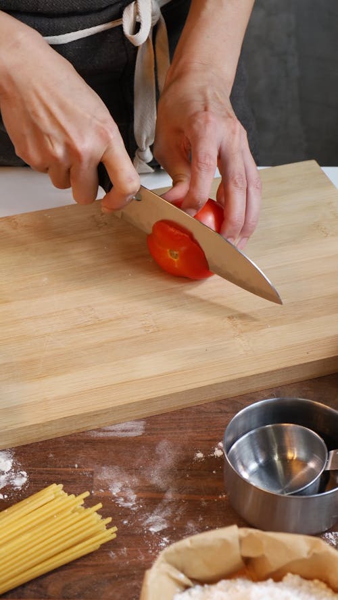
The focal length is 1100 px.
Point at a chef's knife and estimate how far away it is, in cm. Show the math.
Pixel: (207, 241)
Endpoints: (134, 199), (281, 300)
Size in the image = √((281 − 134)² + (300 − 199)²) = 178 px
True size ≈ 17.5 cm
Depth = focal length × true size ÷ size in the image = 1100 × 17.5 ÷ 178 = 108.1 cm
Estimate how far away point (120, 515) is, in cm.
91.9
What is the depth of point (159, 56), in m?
1.24
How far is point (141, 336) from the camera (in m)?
1.07
